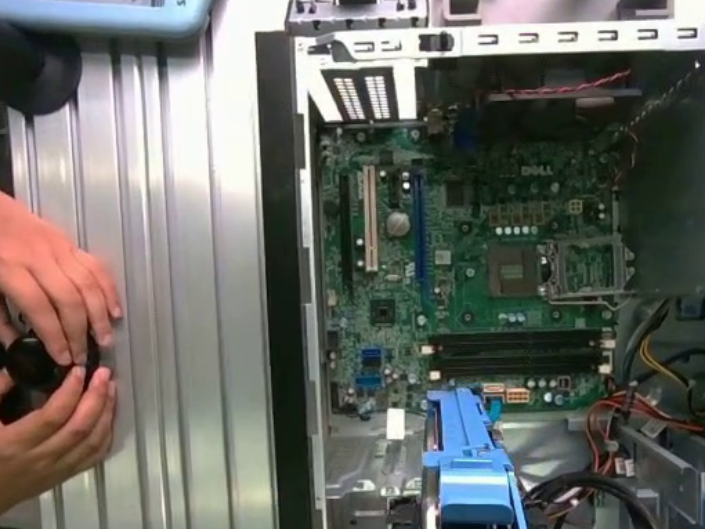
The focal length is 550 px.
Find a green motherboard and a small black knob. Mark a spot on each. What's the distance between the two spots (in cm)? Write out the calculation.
Green motherboard: pixel (476, 263), depth ≈ 45.6 cm
Small black knob: pixel (31, 366), depth ≈ 43.0 cm
Offset across the image ≈ 36.6 cm
Depth offset = 45.6 - 43.0 = 2.6 cm
Distance = sqrt(offset across the image^2 + depth offset^2) = sqrt(36.6^2 + 2.6^2) = 36.7 cm
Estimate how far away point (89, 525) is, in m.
0.486
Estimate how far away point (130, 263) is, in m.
0.475
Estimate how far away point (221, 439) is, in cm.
48.4
